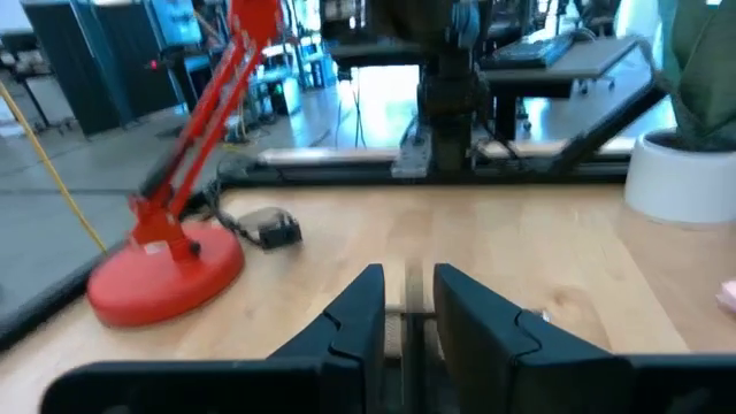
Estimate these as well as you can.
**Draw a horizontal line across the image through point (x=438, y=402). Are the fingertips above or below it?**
above

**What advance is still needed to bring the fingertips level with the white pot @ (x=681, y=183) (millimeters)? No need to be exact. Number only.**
246

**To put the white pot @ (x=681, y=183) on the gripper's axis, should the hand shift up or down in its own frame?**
down

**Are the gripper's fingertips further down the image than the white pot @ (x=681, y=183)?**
yes

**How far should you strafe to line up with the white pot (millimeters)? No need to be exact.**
right: 286

